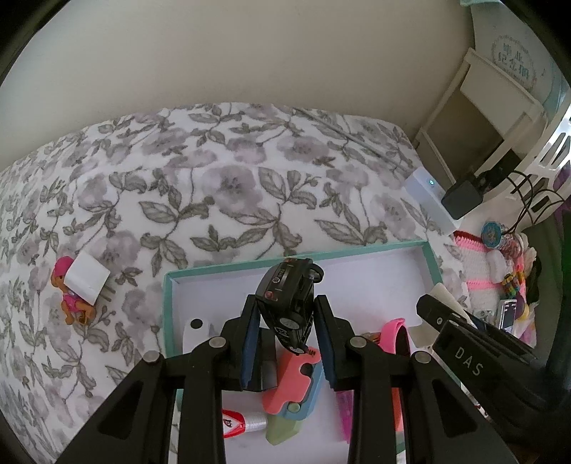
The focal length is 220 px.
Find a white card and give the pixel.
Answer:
(87, 280)

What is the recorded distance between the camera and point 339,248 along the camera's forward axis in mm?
239

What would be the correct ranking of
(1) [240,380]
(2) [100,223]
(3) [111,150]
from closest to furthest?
1. (1) [240,380]
2. (2) [100,223]
3. (3) [111,150]

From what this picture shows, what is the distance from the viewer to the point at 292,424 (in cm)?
14.2

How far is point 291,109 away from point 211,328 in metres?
0.36

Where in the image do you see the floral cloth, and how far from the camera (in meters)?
[221,186], 0.244 meters

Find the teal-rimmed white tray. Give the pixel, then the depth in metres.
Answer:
(393, 266), 0.237 metres

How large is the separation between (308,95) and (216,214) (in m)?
0.31

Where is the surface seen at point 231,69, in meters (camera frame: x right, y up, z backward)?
(-0.096, 0.314, -0.290)

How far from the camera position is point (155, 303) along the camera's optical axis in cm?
18.3

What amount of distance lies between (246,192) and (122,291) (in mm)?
180

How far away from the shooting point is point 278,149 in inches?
11.29

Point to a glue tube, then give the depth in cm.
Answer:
[243, 421], 13.1 cm

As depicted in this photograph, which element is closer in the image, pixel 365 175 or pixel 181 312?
pixel 181 312

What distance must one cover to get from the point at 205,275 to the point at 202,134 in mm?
219

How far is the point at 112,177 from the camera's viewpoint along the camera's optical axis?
0.703 feet

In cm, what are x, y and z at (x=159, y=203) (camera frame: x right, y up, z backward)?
(-14.8, 5.0, -22.7)

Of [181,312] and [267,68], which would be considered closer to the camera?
[181,312]

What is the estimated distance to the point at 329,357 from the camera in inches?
3.04

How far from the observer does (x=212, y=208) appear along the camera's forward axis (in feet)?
0.77

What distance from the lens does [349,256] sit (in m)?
0.22

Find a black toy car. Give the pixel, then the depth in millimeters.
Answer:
[290, 298], 100 millimeters

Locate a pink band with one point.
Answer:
(393, 330)
